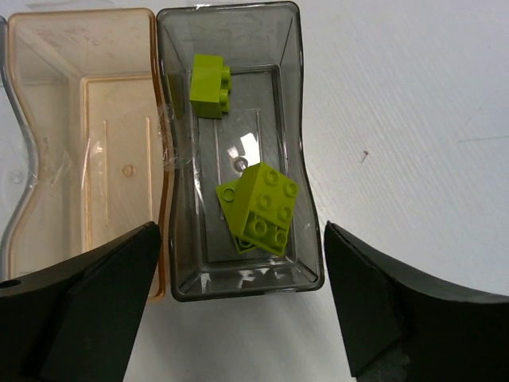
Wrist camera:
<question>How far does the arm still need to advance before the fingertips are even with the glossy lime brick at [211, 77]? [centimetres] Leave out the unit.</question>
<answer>10.4</answer>
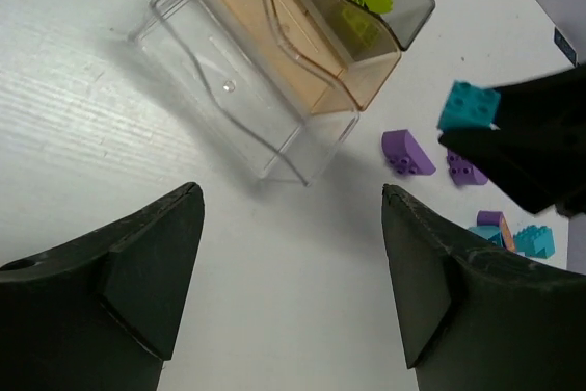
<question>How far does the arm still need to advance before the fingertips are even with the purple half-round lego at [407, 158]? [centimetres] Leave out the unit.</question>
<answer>17.7</answer>
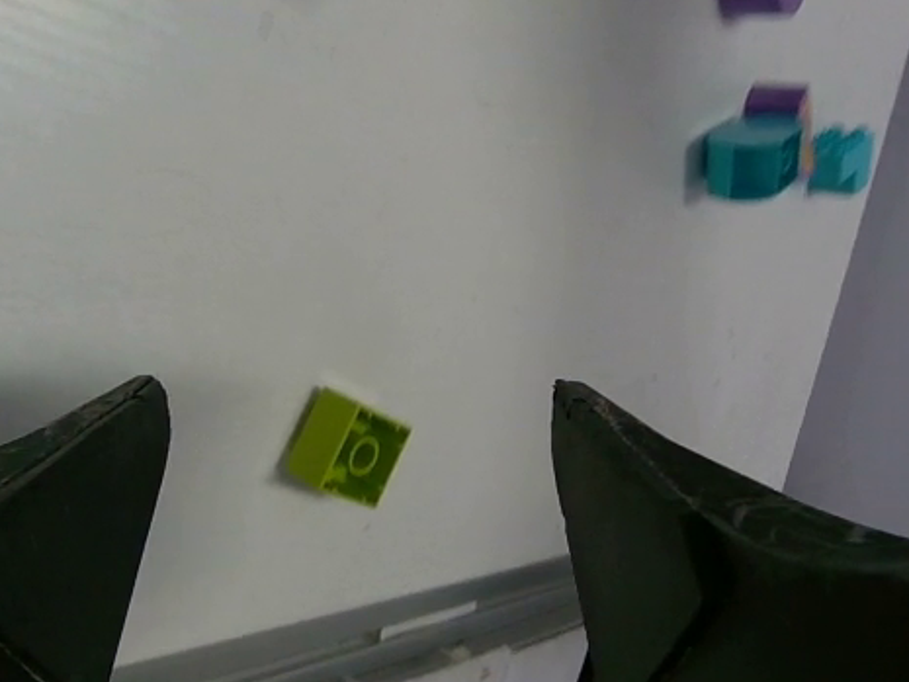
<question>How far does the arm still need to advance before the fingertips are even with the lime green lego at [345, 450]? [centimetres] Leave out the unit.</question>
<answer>4.7</answer>
